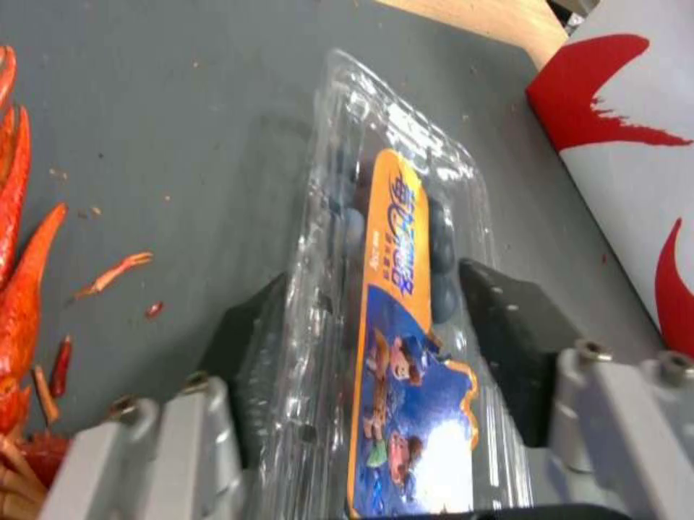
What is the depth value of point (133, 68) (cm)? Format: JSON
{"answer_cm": 16.5}
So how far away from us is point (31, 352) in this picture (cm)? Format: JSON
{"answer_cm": 9.9}
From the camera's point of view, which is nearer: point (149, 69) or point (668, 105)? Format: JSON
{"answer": "point (149, 69)"}
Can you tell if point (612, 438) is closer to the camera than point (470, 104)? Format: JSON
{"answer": true}
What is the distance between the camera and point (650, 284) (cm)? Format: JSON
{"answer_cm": 32.2}
